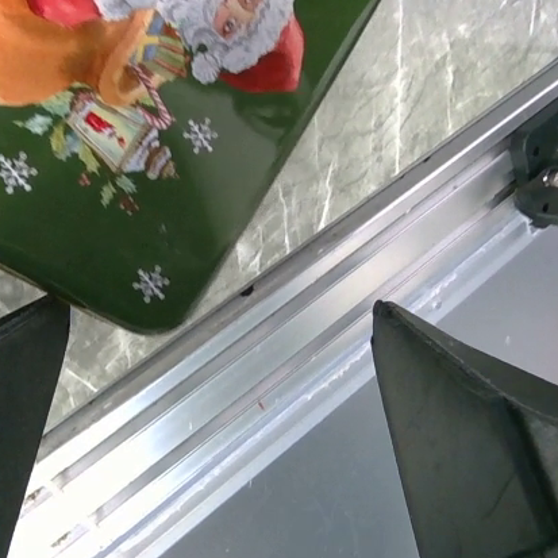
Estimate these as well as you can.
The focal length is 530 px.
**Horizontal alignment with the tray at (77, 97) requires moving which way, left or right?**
left

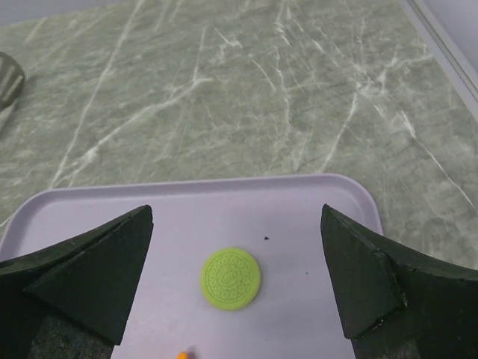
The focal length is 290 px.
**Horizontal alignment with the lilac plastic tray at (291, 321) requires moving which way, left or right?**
right

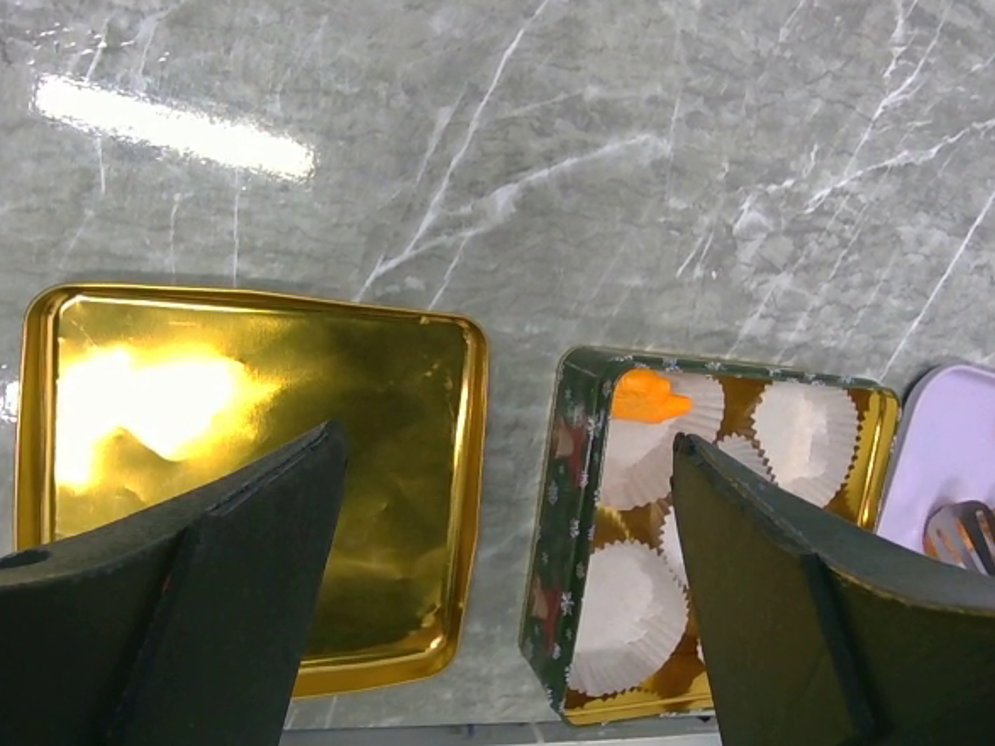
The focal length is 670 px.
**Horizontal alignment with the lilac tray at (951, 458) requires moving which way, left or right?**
right

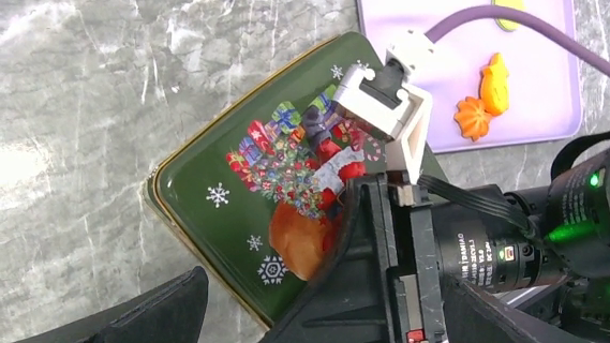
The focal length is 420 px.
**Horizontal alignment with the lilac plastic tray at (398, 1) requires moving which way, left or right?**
right

